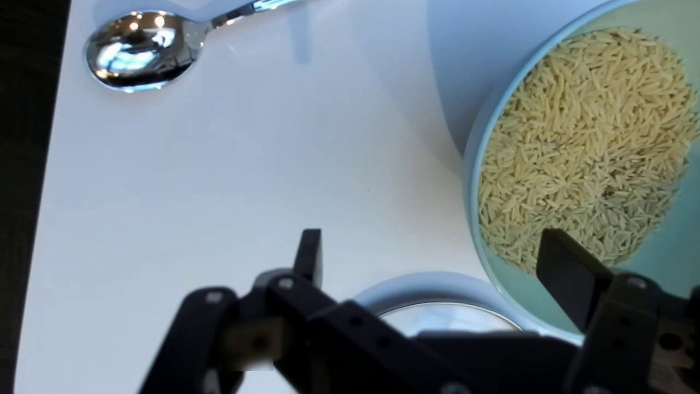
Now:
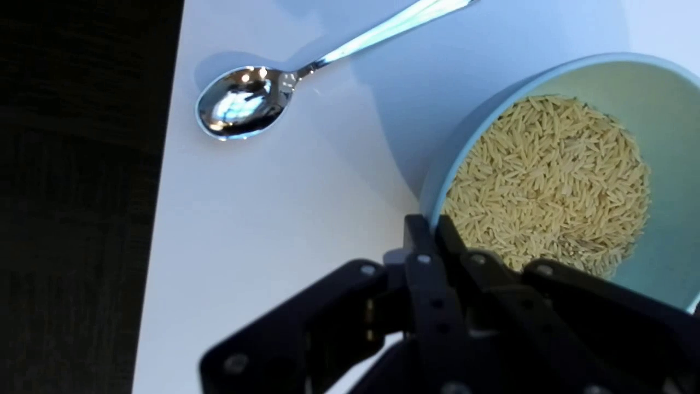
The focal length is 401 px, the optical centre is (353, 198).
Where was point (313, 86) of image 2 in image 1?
[228, 39]
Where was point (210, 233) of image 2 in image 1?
[107, 191]
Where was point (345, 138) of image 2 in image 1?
[260, 104]
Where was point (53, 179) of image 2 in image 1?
[10, 114]
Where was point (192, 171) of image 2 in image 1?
[87, 120]
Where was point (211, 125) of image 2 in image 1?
[97, 72]
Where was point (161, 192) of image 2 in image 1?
[53, 140]
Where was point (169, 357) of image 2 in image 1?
[61, 315]
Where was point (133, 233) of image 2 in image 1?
hidden
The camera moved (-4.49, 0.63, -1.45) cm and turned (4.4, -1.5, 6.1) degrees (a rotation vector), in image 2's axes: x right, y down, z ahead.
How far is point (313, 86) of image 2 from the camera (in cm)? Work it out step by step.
Match in image 1: (228, 39)
Lens distortion: small
Without the rotation = (228, 39) rotated by (-4.4, 1.5, -6.1) degrees = (228, 88)
Disparity in x = 228 - 313 = -85 px
Pixels from centre = 228 - 353 = -125 px
Depth = (focal length * move right - pixels from centre * move ahead) / disparity = (401 * (-4.49) - (-125) * (-1.45)) / (-85) = (-1800.49 - 181.25) / (-85) = -1981.74 / (-85) = 23.3 cm
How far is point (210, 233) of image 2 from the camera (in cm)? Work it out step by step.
Match in image 1: (107, 191)
Lens distortion: small
Without the rotation = (107, 191) rotated by (-4.4, 1.5, -6.1) degrees = (123, 247)
Disparity in x = 123 - 210 = -87 px
Pixels from centre = 123 - 353 = -230 px
Depth = (focal length * move right - pixels from centre * move ahead) / disparity = (401 * (-4.49) - (-230) * (-1.45)) / (-87) = (-1800.49 - 333.5) / (-87) = -2133.99 / (-87) = 24.5 cm
